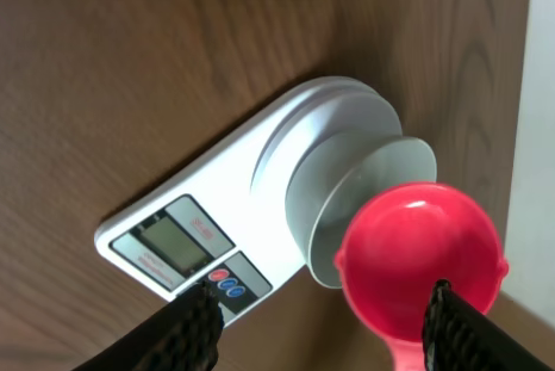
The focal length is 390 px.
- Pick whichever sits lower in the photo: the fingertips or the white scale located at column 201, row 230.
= the fingertips
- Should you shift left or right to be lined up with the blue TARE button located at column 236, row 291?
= left
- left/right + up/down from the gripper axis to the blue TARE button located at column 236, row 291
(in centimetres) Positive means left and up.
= (+7.2, -15.1)
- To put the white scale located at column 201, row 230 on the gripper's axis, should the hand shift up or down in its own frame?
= down
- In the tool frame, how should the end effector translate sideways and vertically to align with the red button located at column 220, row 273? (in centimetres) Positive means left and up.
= (+7.9, -12.4)
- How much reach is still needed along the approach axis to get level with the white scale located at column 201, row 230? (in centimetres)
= 14.2
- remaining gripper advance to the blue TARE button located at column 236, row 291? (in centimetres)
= 16.6
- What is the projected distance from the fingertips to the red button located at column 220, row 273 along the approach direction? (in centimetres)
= 15.6
